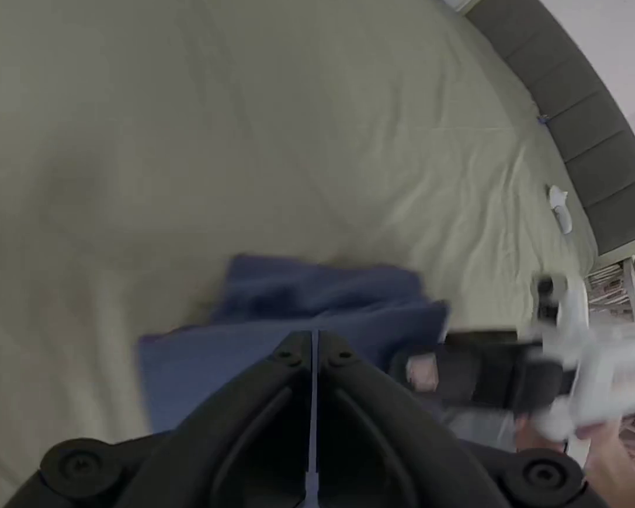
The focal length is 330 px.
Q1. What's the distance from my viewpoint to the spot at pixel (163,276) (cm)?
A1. 20.7 cm.

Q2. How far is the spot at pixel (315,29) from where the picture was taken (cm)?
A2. 39.1 cm.

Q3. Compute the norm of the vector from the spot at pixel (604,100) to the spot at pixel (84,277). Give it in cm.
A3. 129.5 cm.

